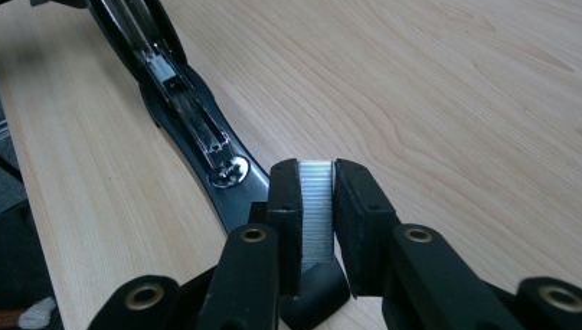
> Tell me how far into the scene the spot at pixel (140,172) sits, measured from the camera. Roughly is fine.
240 mm
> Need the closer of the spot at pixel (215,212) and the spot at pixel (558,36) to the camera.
the spot at pixel (215,212)
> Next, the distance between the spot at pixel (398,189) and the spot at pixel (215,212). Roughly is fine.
128 mm
